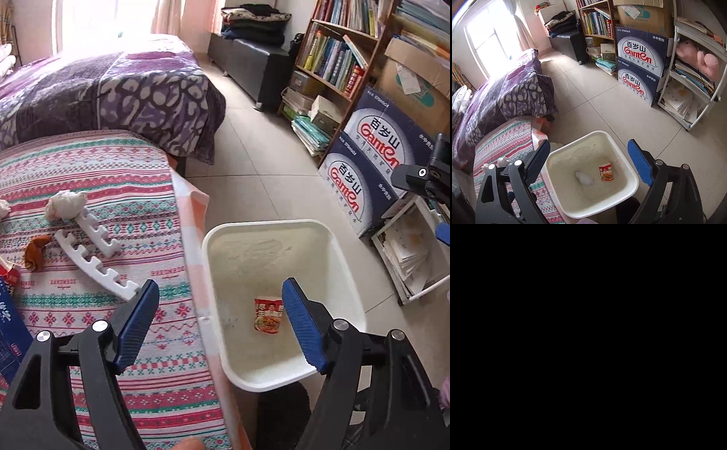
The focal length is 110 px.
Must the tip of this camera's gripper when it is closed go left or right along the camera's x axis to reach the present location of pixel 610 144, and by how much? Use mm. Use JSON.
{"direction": "right", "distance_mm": 63}

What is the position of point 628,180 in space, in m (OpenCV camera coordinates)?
(0.125, 0.218, 0.276)

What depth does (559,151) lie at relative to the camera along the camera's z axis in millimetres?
307

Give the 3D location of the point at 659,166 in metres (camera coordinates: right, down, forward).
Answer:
(0.055, 0.042, 0.063)

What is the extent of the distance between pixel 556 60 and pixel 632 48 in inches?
51.51

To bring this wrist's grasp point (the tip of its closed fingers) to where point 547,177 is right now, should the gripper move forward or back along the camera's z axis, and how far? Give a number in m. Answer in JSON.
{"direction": "forward", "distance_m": 0.126}

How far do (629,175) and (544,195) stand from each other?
25.6 cm

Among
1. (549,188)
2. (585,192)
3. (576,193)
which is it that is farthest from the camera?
(585,192)

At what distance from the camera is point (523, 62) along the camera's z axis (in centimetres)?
73.1

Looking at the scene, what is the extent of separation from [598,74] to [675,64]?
715 millimetres

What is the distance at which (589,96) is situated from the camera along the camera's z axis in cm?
81.4

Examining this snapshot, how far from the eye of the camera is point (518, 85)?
0.467 m

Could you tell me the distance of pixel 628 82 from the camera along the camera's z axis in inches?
28.85

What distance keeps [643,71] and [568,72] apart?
838 millimetres

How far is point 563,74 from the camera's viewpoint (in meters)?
1.120

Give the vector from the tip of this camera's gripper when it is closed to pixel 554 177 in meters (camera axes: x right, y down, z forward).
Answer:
(-0.113, 0.166, 0.144)

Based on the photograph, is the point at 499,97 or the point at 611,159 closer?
the point at 611,159

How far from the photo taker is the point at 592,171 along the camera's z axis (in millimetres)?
434

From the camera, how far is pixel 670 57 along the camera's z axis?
362 mm

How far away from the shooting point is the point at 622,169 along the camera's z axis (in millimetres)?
302

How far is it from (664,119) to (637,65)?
38.8cm

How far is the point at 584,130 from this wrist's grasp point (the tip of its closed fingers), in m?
0.517

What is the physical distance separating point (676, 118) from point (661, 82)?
25.3cm

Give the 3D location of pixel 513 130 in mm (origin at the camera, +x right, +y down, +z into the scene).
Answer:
(-356, 83, 399)

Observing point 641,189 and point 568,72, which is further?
point 568,72

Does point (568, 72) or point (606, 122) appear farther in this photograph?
point (568, 72)

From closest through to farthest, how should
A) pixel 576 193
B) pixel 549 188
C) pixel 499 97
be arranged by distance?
pixel 549 188
pixel 576 193
pixel 499 97
